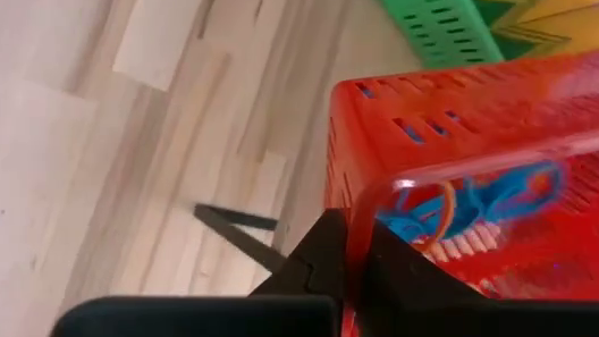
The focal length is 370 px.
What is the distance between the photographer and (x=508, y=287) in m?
0.17

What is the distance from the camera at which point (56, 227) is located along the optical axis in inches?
10.43

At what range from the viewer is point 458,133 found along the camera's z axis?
0.08 metres

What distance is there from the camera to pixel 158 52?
28.7 cm

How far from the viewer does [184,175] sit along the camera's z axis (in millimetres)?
307

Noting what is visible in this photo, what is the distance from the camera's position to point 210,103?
0.31m

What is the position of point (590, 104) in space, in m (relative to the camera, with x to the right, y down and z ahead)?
(0.075, -0.016, 0.090)

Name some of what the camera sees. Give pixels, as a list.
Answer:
- red mesh basket (596, 220)

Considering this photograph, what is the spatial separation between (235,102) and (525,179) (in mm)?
233

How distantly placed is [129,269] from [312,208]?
0.17 m

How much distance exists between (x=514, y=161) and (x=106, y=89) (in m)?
0.28

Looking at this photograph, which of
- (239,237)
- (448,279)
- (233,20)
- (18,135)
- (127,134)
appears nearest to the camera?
(448,279)

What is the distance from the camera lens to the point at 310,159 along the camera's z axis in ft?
1.21

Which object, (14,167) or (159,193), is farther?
(159,193)

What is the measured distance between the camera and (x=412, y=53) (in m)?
0.42

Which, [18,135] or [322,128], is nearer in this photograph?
[18,135]

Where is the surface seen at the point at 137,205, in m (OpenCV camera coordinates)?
(-0.125, 0.029, 0.291)

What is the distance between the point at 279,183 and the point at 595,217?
24.3cm
